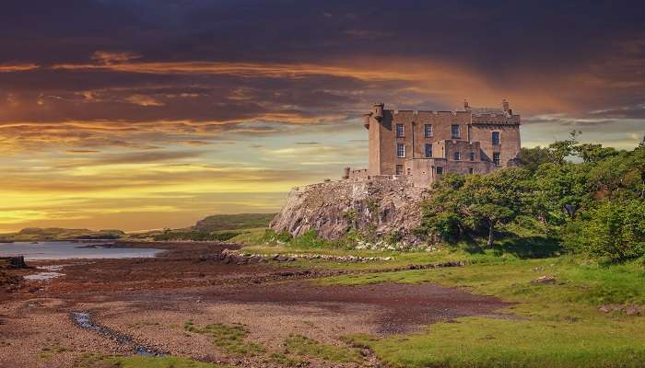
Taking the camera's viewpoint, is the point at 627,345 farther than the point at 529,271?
No

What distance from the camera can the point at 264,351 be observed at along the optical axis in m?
36.3

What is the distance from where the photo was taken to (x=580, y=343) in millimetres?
35438

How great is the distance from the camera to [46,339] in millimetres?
40469

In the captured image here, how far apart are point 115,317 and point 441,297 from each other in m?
29.4

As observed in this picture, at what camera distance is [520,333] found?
126 feet

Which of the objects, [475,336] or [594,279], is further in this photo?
[594,279]

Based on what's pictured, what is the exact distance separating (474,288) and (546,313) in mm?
15356

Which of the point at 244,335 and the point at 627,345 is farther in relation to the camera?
the point at 244,335

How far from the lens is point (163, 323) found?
46.1 metres

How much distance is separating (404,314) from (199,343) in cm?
1754

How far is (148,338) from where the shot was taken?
40719 millimetres

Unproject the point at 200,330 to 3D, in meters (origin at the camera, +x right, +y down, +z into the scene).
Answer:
(-8.63, 10.38, 42.56)

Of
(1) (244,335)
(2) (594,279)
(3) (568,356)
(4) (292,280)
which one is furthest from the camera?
(4) (292,280)

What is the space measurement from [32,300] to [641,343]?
55750 mm

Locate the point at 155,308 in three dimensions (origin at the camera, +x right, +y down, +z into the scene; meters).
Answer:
(-15.09, 11.26, 54.34)

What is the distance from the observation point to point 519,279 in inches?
2427

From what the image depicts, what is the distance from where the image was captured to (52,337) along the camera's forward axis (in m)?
41.1

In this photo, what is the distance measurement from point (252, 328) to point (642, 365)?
24.9 meters

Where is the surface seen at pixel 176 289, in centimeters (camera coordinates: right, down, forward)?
(-1727, 1248, 7125)

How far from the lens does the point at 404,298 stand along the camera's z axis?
188 feet

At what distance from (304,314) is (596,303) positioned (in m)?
23.2

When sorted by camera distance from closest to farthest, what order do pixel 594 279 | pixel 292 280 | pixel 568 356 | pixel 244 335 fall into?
pixel 568 356 → pixel 244 335 → pixel 594 279 → pixel 292 280
